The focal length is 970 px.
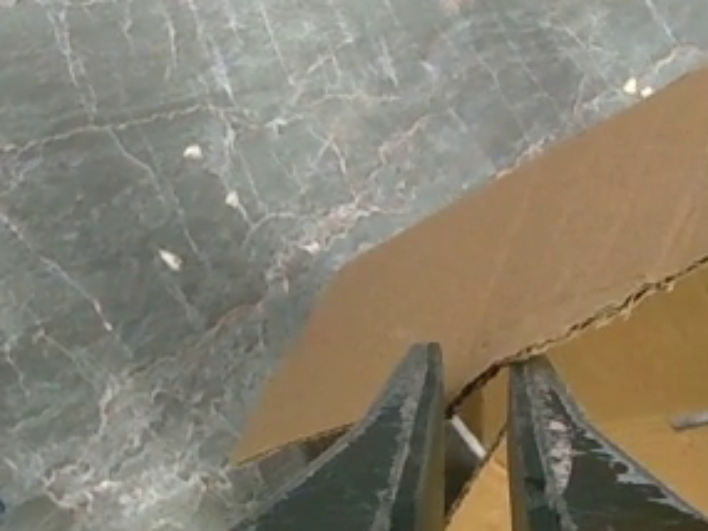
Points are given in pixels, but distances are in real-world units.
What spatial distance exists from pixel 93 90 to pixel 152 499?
91mm

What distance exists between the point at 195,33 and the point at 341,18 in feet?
0.135

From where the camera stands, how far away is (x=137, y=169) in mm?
227

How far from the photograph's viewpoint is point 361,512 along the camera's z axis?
8.7cm

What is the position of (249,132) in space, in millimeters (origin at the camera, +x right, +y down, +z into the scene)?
(-25, -32, 241)

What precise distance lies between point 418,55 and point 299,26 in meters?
0.036

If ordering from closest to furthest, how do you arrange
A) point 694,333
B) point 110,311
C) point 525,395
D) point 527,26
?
point 525,395
point 694,333
point 110,311
point 527,26

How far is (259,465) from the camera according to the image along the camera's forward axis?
22.7 centimetres

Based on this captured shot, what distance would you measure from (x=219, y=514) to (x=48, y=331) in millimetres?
54

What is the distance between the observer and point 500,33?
0.929 feet

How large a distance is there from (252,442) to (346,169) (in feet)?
0.244

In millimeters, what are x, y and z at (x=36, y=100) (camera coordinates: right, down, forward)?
(-68, -36, 219)

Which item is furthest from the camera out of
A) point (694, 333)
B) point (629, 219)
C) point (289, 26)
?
point (289, 26)

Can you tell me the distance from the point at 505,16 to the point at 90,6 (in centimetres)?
12.0

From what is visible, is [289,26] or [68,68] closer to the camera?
[68,68]

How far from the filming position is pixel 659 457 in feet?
0.694

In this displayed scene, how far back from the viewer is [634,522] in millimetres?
80

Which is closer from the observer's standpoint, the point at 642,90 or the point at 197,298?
the point at 197,298

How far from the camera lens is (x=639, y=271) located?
12.7 centimetres

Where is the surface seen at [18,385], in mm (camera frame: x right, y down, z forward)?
(-67, 24, 208)

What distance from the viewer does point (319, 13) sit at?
0.256 m

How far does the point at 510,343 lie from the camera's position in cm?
14.2
